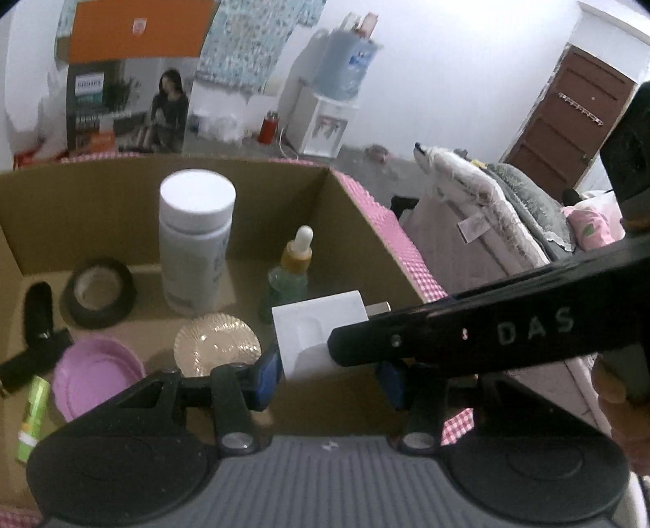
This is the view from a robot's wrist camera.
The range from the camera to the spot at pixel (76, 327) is 7.0 inches.
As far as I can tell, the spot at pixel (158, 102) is 31.5 inches from the camera.
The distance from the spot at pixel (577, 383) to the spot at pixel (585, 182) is 100.4 inches.
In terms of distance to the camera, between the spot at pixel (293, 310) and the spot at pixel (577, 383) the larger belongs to the spot at pixel (577, 383).
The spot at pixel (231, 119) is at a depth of 59.1 inches.
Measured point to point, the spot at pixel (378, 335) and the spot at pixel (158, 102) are 41.4 inches apart.
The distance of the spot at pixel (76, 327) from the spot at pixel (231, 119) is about 63.0 inches.
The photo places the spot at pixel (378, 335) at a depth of 4.1 inches.
